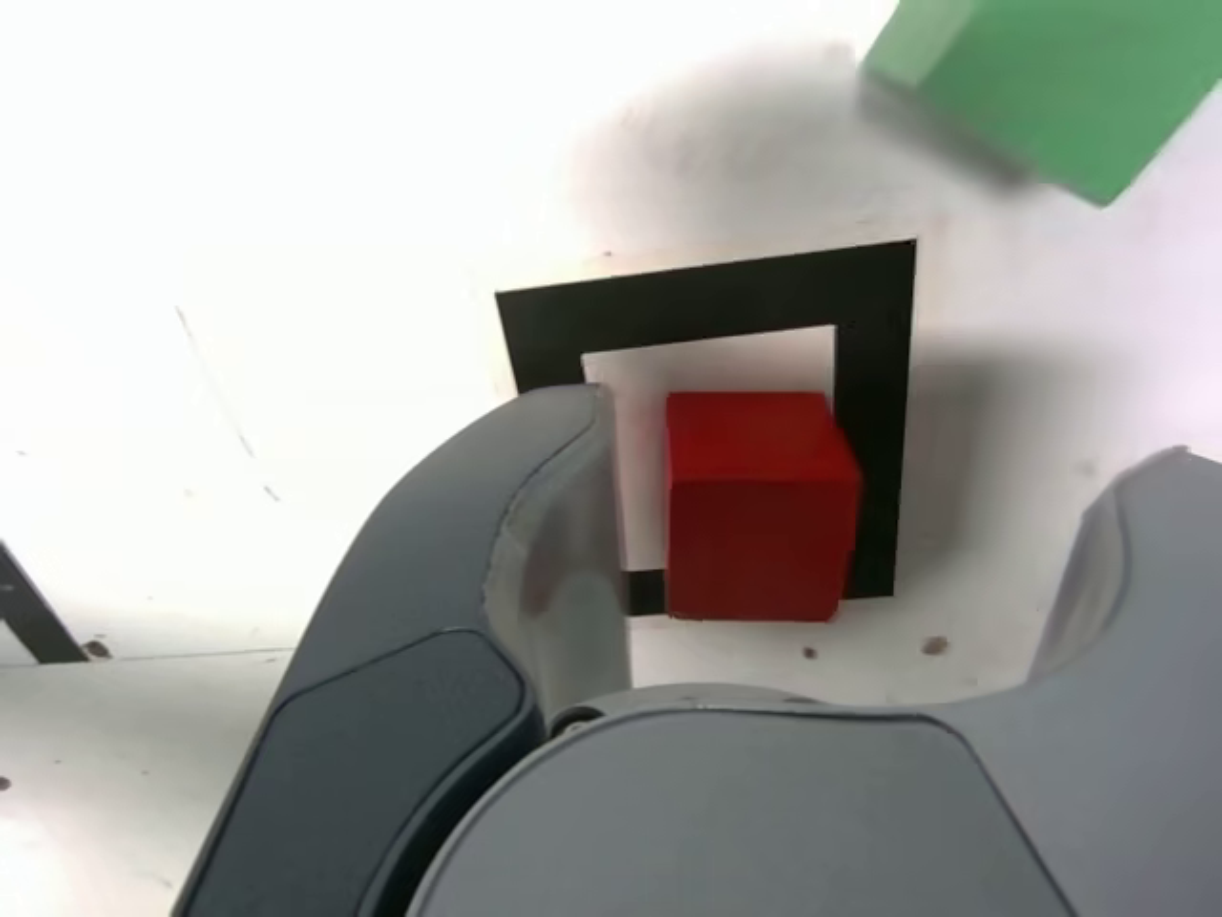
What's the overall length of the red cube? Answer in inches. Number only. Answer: 2.2
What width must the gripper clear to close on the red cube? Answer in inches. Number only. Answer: 1.5
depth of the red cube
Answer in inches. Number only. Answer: 6.2
